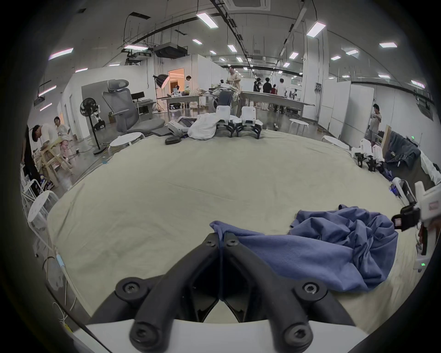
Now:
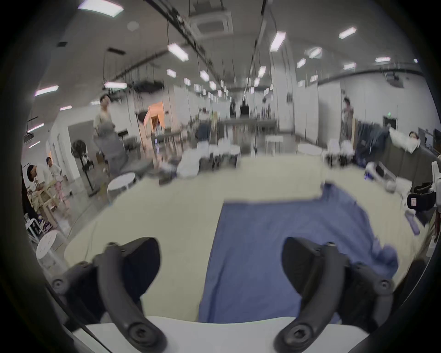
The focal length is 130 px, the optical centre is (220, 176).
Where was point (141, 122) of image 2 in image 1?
[159, 85]
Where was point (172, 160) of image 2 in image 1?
[185, 120]
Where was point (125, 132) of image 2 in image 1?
[141, 94]
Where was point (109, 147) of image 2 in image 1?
[119, 104]
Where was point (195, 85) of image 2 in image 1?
[220, 57]
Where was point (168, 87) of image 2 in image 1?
[192, 55]
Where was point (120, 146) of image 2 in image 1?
[131, 105]
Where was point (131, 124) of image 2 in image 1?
[148, 87]
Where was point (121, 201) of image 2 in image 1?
[118, 156]
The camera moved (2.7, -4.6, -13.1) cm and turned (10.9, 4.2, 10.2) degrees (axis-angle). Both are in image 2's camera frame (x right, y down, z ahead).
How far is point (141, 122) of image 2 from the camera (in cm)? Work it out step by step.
In image 1: (159, 85)
Lens distortion: too large to triangulate
Estimated depth ≈ 562.1 cm
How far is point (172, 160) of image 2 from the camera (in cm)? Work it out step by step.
In image 1: (185, 120)
Lens distortion: too large to triangulate
Estimated depth ≈ 90.5 cm
